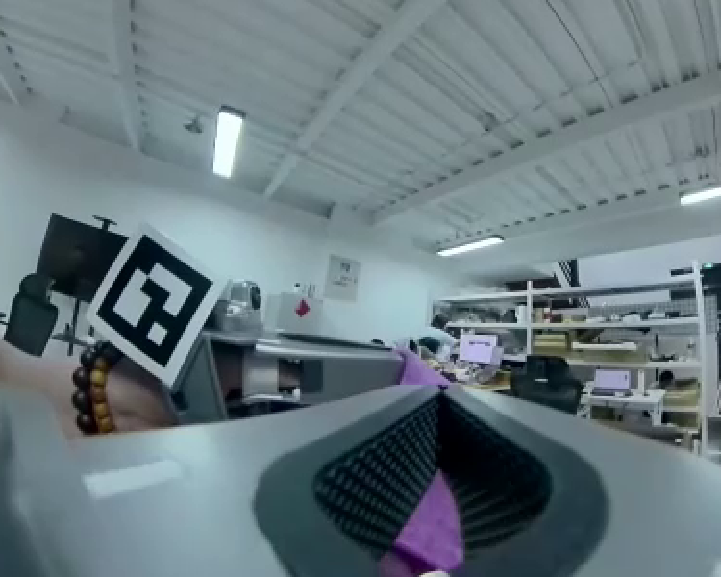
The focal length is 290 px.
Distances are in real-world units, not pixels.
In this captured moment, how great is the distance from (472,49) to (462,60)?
0.428 feet

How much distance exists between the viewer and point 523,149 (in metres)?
2.324

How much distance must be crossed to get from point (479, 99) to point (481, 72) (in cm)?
29.2

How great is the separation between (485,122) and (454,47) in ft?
2.779

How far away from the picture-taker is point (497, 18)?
4.026ft

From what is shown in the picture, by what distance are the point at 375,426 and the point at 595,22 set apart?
7.882ft

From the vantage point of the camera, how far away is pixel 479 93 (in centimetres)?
190.9

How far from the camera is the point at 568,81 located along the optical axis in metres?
1.473

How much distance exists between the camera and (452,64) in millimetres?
1714

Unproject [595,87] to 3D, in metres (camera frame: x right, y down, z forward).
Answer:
(1.797, -1.546, 1.409)

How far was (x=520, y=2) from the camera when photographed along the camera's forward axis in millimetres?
1061

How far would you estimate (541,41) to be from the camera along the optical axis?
1258mm

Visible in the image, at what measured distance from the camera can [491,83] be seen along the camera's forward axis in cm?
177.0

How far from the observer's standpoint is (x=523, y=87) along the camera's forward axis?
1695mm

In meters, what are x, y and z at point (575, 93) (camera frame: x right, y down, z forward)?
(1.682, -1.540, 1.536)

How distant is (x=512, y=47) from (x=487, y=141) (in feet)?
3.574

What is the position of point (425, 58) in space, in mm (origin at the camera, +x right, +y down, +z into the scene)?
(411, -1743, 1736)

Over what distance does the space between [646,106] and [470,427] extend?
9.441 feet
